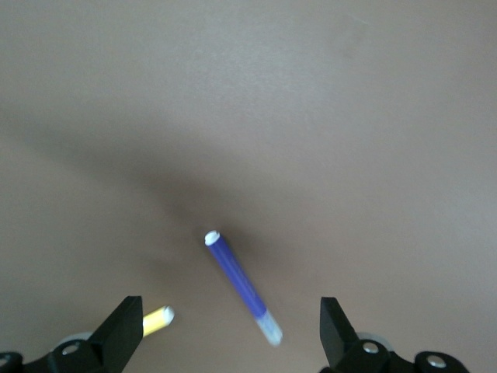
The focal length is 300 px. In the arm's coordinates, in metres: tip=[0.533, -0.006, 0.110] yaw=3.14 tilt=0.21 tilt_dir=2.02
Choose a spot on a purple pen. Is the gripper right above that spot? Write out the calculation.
Purple pen: pixel (241, 283)
Going straight down, the gripper lands at: (227, 223)
Offset right in the picture ≈ 0.009 m
Offset up in the picture ≈ -0.056 m
Picture right, in the arm's axes = (cos(yaw), sin(yaw)) = (cos(3.14), sin(3.14)) = (-1.000, 0.002)
Picture up, in the arm's axes = (-sin(yaw), cos(yaw)) = (-0.002, -1.000)
Move = offset right × picture right + offset up × picture up = 0.009 × (-1.000, 0.002) + (-0.056) × (-0.002, -1.000) = (-0.009, 0.056) m
Target = tip + move = (0.533, -0.006) + (-0.009, 0.056) = (0.524, 0.050) m
Distance to move = √((-0.009)² + 0.056²) = 0.057 m
Lined up (within 0.02 m)? 0.057 ≥ 0.02, so no
